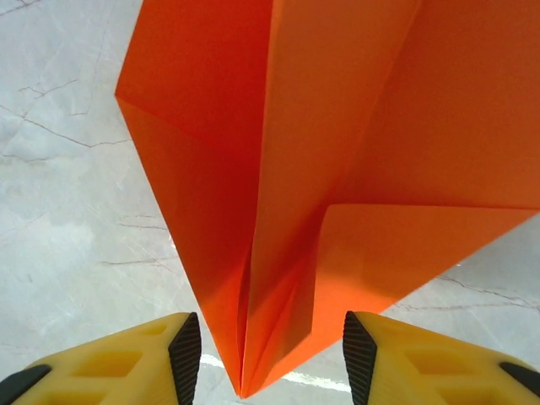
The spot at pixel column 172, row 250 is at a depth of 5.1 in.
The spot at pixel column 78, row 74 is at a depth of 4.6 in.
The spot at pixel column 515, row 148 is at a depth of 3.6 in.
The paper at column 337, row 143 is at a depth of 3.9 in.
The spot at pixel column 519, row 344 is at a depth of 4.3 in.
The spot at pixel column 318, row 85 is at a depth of 3.5 in.
